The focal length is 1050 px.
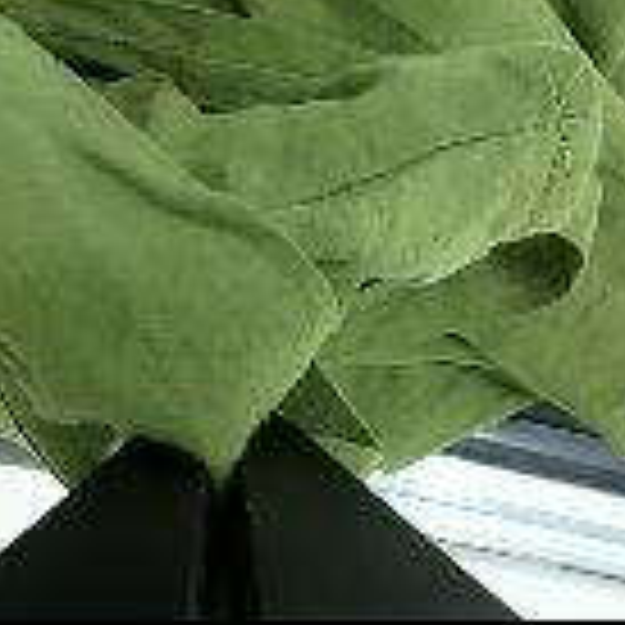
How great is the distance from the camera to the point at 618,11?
0.345 m

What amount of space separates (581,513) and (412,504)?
0.076 m

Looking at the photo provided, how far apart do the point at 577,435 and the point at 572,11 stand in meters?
0.199

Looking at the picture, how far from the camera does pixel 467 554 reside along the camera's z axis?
487 millimetres

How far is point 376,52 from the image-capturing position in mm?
323

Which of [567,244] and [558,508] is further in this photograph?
[558,508]

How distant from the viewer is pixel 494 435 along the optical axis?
1.542 feet

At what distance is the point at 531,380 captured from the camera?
0.396 meters

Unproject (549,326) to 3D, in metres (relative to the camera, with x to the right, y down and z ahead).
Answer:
(0.084, 0.005, 0.385)

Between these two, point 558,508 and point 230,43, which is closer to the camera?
point 230,43

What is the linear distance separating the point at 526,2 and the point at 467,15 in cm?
2.1

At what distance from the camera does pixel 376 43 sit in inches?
12.66

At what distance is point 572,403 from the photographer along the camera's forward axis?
1.309 ft

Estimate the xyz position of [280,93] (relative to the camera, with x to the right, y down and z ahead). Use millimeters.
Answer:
(-10, -68, 321)

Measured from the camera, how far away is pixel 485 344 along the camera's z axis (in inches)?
15.24

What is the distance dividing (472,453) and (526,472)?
2.7 centimetres

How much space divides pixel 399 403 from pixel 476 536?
0.110m

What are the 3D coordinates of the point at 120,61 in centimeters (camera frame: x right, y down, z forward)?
(-6.0, -7.9, 32.4)

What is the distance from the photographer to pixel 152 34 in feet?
1.037

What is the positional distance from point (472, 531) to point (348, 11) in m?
0.262
